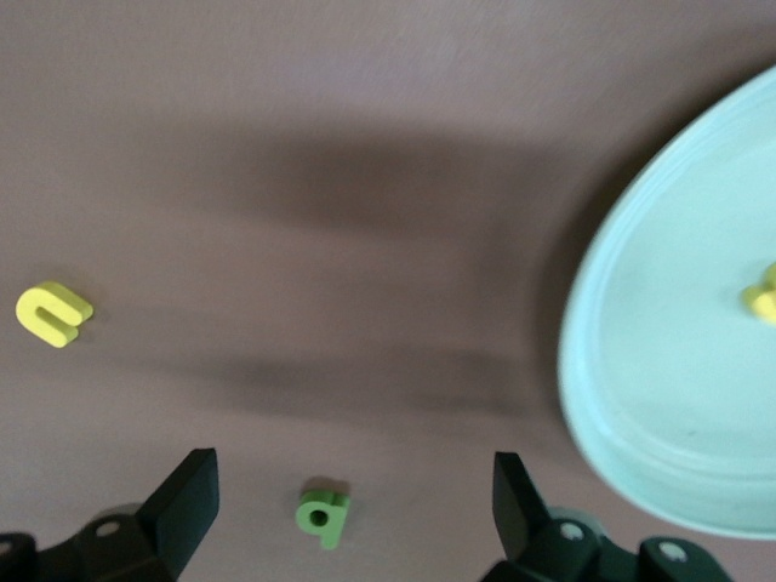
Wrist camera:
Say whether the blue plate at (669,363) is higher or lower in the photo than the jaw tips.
Higher.

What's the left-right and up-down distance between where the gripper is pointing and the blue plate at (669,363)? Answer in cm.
right: 12.6, then up: 2.7

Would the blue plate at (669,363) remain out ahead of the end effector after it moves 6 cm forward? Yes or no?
No.

